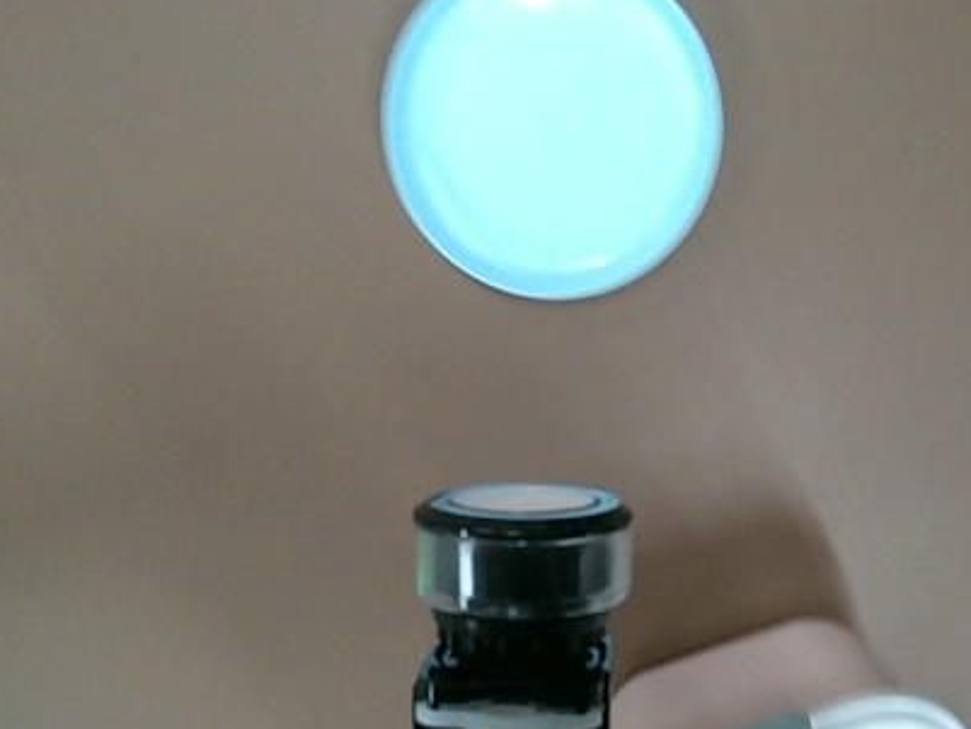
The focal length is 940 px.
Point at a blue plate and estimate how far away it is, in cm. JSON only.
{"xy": [553, 102], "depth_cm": 52.8}
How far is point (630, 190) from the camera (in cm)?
54.8
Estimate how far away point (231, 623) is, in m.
0.653
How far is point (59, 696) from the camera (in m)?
0.669
